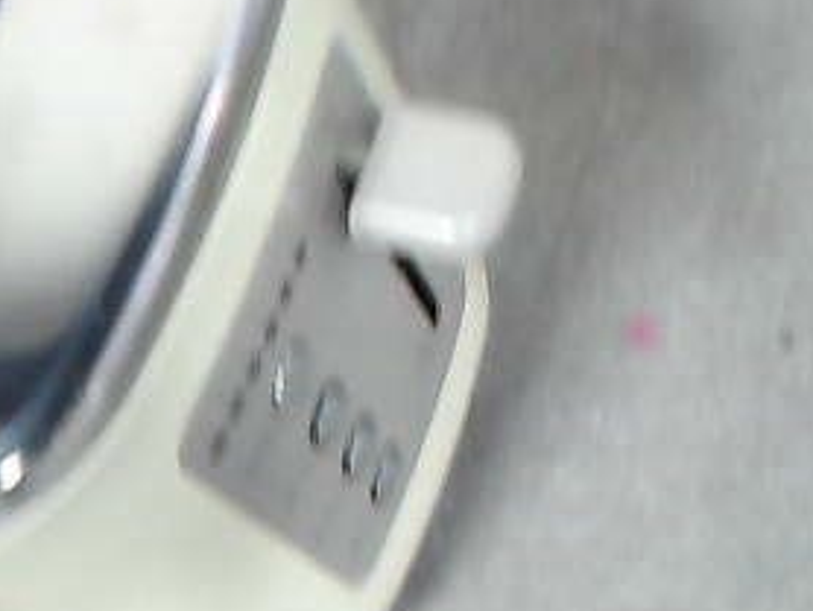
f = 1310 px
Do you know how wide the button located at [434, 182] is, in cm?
about 2.9 cm
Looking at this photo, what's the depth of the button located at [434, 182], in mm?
about 238 mm
